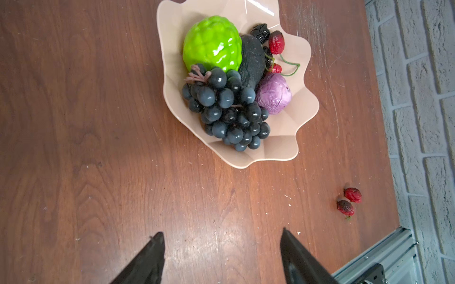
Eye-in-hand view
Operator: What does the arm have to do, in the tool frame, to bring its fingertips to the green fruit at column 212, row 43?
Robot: Left 1.1 cm, then up 10.3 cm, then forward 14.4 cm
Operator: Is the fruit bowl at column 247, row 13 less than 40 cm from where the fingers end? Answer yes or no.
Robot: Yes
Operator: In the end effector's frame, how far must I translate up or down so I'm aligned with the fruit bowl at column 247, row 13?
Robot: Up 15.3 cm
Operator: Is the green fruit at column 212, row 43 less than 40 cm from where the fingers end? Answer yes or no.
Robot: Yes
